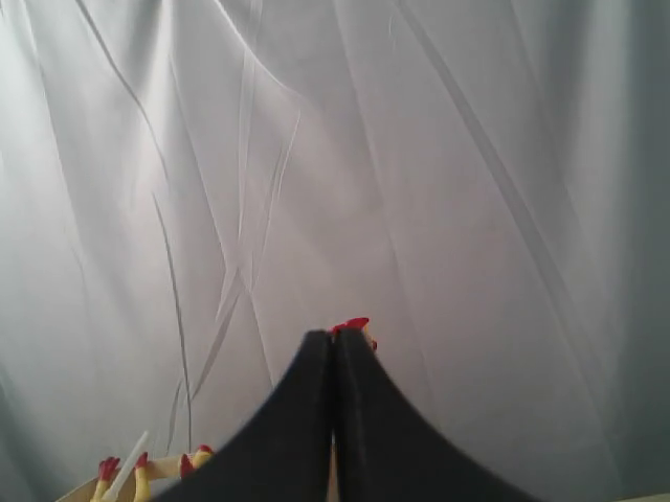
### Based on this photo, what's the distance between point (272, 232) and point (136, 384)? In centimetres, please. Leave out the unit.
36.3

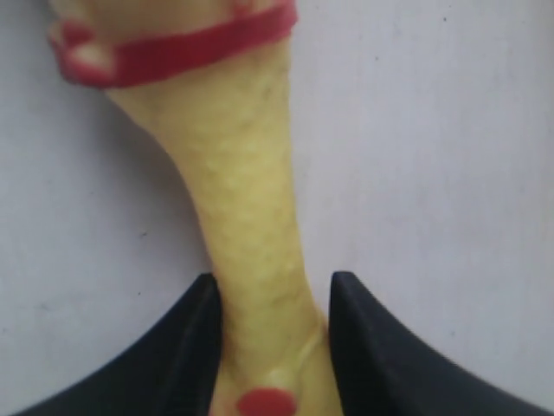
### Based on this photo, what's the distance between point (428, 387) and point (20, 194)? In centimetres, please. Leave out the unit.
11.1

